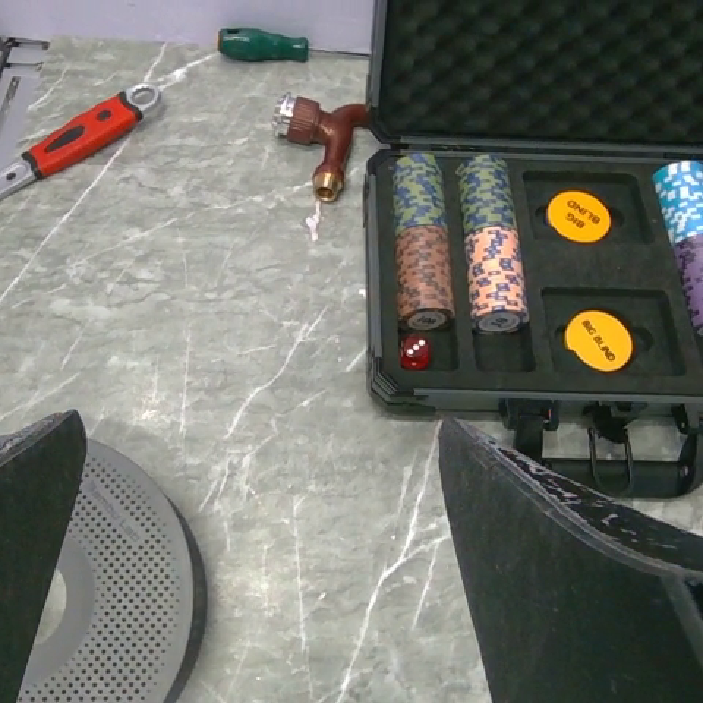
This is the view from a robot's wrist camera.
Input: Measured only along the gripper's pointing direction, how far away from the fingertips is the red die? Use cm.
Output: 19.9 cm
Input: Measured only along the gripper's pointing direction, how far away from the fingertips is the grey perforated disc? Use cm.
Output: 2.1 cm
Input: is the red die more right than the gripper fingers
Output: yes
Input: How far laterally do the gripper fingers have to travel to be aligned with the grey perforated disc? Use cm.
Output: 8.5 cm left
